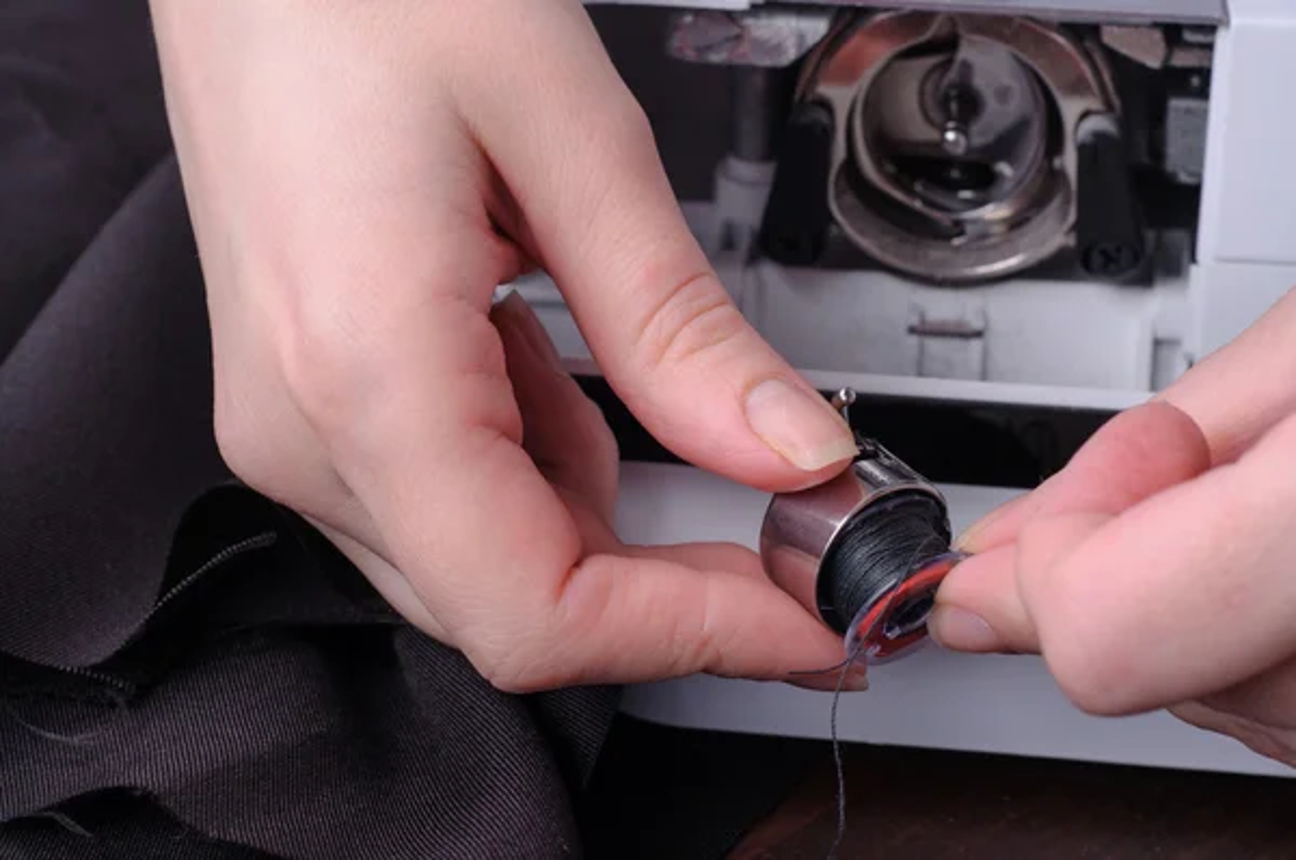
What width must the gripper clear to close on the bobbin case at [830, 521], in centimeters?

about 2.1cm

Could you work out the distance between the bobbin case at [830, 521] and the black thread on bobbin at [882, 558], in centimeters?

about 0.8cm

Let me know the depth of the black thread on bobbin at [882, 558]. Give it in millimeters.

about 291mm

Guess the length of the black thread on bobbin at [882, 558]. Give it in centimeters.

about 1.9cm

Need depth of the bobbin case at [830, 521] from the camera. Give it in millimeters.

about 294mm

